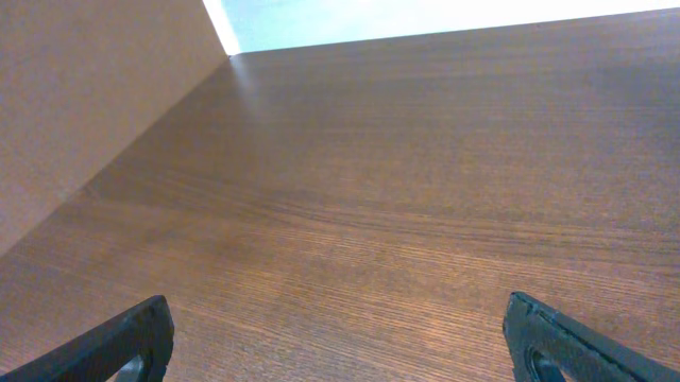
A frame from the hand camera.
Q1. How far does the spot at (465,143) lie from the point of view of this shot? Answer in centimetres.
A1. Roughly 34.3 centimetres

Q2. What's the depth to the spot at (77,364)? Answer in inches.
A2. Roughly 2.4 inches

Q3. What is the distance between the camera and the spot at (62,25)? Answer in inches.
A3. Roughly 17.1 inches

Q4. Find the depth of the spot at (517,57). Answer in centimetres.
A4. Roughly 43.8 centimetres

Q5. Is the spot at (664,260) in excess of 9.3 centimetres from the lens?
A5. Yes

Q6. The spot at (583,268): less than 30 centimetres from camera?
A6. Yes

